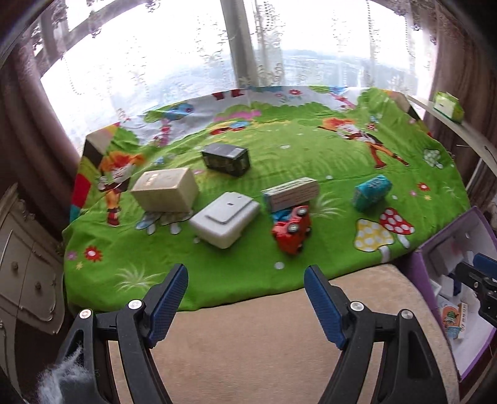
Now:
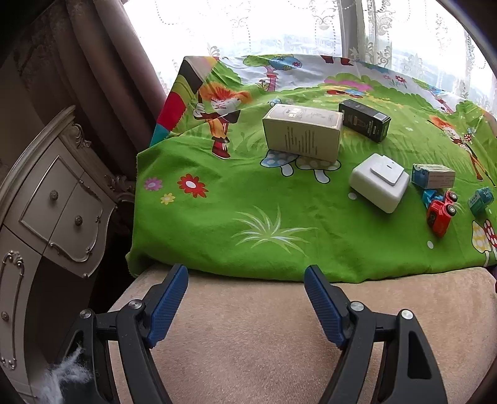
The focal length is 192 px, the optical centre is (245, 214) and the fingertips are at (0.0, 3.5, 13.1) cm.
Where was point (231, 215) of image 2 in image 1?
[113, 272]
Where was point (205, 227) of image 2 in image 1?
[99, 282]
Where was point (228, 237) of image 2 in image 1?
[112, 287]
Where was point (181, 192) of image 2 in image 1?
[86, 260]
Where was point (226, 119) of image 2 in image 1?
[119, 189]
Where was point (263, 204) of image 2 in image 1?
[134, 259]
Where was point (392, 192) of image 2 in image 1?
[220, 230]
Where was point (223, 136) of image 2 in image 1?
[116, 206]
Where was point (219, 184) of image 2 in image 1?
[109, 249]
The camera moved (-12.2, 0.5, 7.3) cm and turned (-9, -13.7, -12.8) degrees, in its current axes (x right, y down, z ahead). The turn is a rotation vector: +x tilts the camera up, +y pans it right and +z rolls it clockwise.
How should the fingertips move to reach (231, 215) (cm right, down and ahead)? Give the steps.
In image 1: (113, 272)
Lens distortion: too large to triangulate
Estimated depth ≈ 18.8 cm
Right of the camera = (x - centre x) × depth / focal length = (231 - 245) × 18.8 / 192 = -1.4 cm
Down from the camera = (y - centre y) × depth / focal length = (215 - 214) × 18.8 / 192 = 0.1 cm
From the fingertips = (right, down, depth) - fingertips = (-1.4, 0.1, 18.8) - (0.0, 3.5, 13.1) = (-1.4, -3.4, 5.7) cm
Would closing now pinch that exact spot? no
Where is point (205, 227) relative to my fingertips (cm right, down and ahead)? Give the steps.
In image 1: (99, 282)
Lens distortion: too large to triangulate
Estimated depth ≈ 17.4 cm
Right of the camera = (x - centre x) × depth / focal length = (205 - 245) × 17.4 / 192 = -3.6 cm
Down from the camera = (y - centre y) × depth / focal length = (227 - 214) × 17.4 / 192 = 1.2 cm
From the fingertips = (right, down, depth) - fingertips = (-3.6, 1.2, 17.4) - (0.0, 3.5, 13.1) = (-3.6, -2.3, 4.3) cm
Would closing now pinch that exact spot? no
